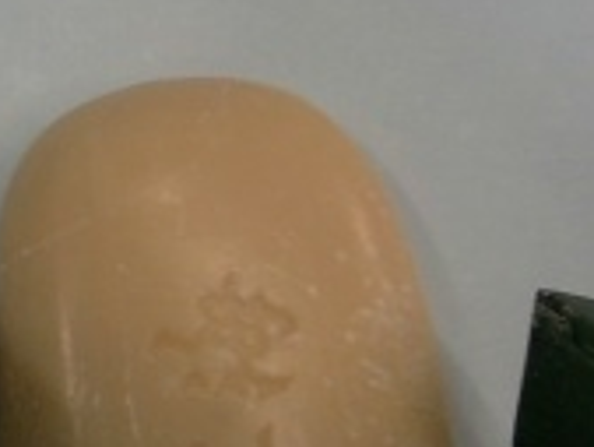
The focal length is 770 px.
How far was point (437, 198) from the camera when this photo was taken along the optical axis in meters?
0.128

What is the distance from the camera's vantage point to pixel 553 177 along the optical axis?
0.133 meters

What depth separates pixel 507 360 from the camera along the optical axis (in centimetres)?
12.4

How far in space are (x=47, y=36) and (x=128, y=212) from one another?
54 millimetres

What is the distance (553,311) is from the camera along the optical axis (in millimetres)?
94

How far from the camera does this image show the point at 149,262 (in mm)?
79

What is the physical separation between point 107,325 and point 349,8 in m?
0.077

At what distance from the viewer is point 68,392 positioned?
0.246ft

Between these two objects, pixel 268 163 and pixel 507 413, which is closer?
pixel 268 163

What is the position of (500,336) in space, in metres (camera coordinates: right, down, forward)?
(0.031, 0.018, 0.125)

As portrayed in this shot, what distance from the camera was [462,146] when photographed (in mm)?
131

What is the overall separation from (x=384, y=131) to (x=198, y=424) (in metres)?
0.068

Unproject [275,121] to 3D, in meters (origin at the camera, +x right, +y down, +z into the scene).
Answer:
(-0.003, -0.012, 0.094)

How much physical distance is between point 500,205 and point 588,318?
1.67 inches

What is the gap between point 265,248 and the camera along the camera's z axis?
8.4 centimetres

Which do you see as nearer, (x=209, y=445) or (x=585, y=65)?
(x=209, y=445)

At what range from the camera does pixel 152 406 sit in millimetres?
75

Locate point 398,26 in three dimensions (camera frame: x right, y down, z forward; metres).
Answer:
(0.016, -0.032, 0.134)

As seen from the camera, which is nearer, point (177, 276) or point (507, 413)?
point (177, 276)

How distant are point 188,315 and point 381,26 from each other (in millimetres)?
73
